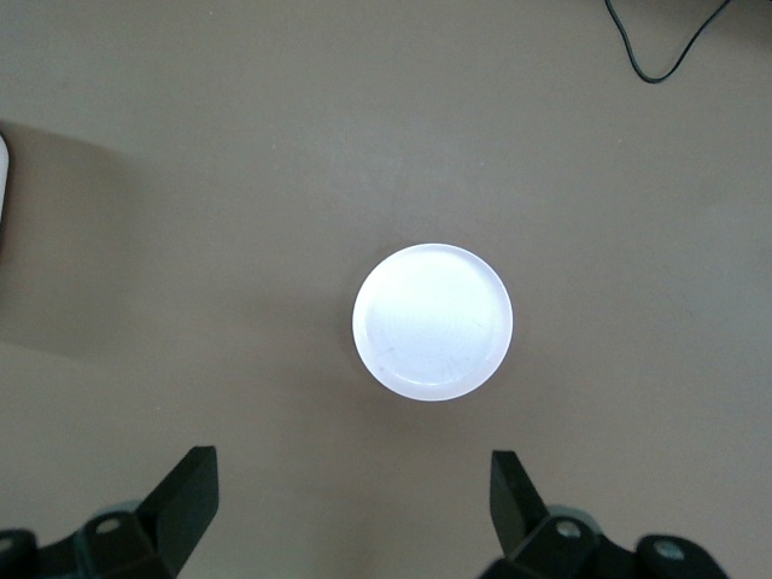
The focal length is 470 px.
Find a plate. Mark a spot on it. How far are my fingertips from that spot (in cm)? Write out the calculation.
Where the fingertips would meet: at (358, 461), depth ≈ 16.4 cm
Plate: at (432, 322), depth ≈ 55.7 cm
Forward = object depth - fingertip depth = 55.7 - 16.4 = 39.3 cm
Right of the fingertips ≈ 6.2 cm
Down from the fingertips ≈ -2.3 cm
Straight-line distance = sqrt(forward^2 + right^2 + down^2) = sqrt(39.3^2 + 6.2^2 + (-2.3)^2) = 39.9 cm
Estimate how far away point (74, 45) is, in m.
0.528
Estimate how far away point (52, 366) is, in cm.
57.2
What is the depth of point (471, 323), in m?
0.556
